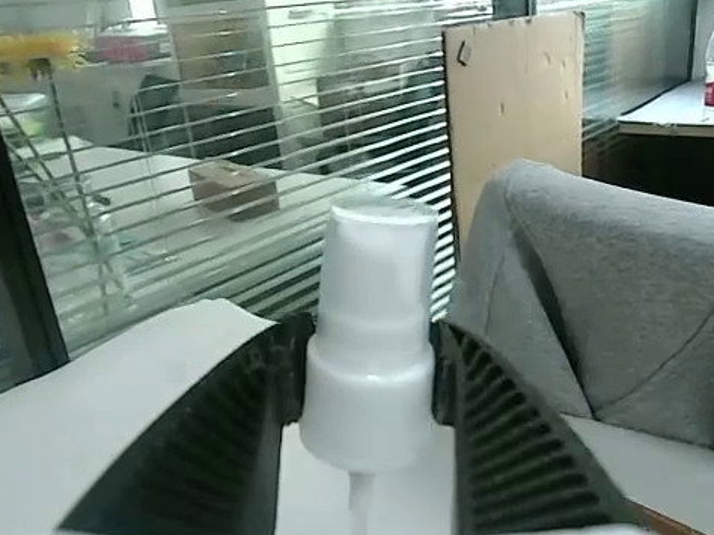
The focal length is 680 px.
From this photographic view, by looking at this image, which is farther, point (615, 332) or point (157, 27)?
point (157, 27)

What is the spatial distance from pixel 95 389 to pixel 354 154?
0.551 meters

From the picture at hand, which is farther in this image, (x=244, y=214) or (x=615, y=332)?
(x=244, y=214)

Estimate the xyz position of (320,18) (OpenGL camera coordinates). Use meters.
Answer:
(-0.054, 0.365, -1.002)

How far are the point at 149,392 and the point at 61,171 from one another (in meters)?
0.266

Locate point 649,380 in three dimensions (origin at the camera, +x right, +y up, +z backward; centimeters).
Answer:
(21.5, -8.3, -48.9)

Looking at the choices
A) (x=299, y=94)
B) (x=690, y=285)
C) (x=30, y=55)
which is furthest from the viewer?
(x=299, y=94)

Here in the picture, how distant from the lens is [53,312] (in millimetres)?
756

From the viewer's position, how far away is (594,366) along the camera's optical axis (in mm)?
517

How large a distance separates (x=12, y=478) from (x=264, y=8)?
2.126ft

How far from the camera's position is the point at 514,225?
0.513m

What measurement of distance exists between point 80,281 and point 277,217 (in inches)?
11.61

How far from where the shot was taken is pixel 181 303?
0.907m

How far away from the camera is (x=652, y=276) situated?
0.455m

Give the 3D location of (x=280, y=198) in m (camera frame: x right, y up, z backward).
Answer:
(-0.111, 0.101, -0.998)

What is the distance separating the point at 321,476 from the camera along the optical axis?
0.540 meters

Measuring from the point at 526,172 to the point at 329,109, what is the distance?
22.83 inches

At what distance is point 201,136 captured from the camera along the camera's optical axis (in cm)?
88.7

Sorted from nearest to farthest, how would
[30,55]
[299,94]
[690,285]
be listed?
1. [690,285]
2. [30,55]
3. [299,94]

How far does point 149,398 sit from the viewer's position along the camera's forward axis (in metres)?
0.697

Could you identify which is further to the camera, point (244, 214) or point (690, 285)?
point (244, 214)

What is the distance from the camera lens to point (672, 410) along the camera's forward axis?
0.491 meters

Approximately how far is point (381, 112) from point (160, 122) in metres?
0.405
